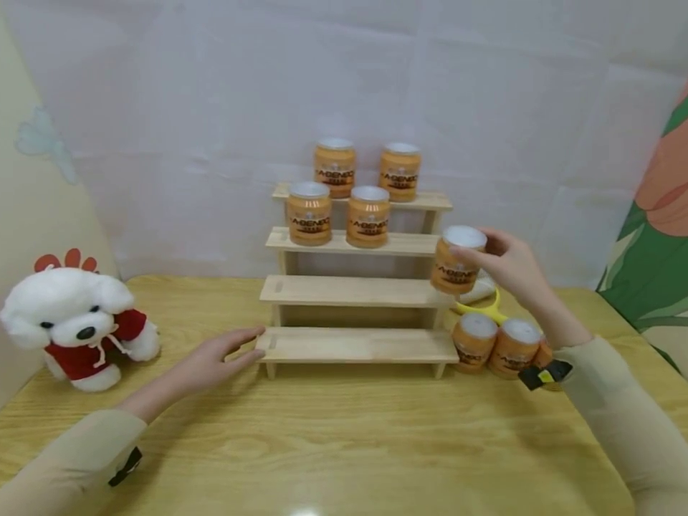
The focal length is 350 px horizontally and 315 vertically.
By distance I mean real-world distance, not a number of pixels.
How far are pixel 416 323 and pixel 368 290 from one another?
16.4 cm

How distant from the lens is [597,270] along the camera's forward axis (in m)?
0.725

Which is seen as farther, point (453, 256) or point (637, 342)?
point (637, 342)

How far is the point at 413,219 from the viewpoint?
2.182 feet

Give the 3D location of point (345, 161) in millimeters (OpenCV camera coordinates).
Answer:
(3, -163, 540)

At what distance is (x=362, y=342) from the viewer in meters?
0.527

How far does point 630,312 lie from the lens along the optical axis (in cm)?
64.7

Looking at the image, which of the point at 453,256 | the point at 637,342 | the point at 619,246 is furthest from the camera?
the point at 619,246

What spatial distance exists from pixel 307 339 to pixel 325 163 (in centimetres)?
29.6

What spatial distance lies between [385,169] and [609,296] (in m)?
0.596

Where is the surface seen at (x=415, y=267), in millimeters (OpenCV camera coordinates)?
(153, 24, 738)

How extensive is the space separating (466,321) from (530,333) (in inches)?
3.82

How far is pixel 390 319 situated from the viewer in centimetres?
65.9

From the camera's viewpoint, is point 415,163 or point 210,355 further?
point 415,163

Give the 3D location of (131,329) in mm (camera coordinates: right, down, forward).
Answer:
(-300, 112, 532)

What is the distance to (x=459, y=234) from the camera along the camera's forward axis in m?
0.440

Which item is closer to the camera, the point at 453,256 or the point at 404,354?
the point at 453,256

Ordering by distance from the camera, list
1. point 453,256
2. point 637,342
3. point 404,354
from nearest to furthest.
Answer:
point 453,256
point 404,354
point 637,342

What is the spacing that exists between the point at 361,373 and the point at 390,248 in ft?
0.735

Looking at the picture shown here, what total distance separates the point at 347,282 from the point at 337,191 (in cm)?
15.9

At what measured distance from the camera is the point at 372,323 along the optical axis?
25.94 inches

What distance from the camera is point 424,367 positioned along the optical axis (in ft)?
1.834

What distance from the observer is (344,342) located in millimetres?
529
